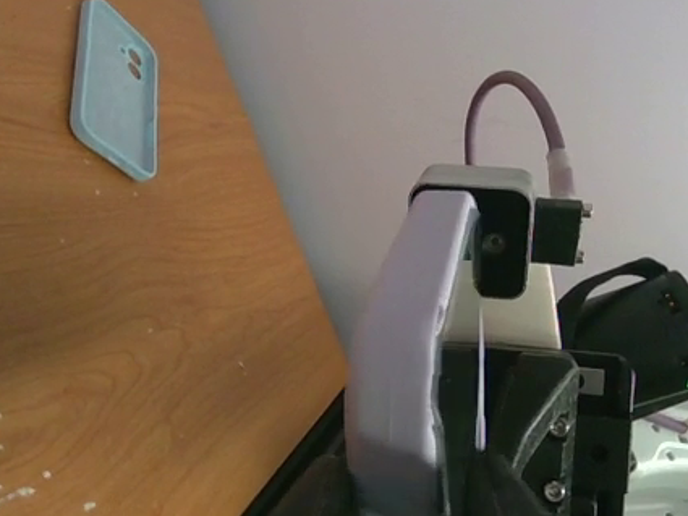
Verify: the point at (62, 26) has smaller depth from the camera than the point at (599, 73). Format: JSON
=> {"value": true}
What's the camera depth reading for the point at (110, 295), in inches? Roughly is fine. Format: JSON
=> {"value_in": 17}
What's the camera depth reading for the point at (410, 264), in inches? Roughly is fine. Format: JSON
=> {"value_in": 4}
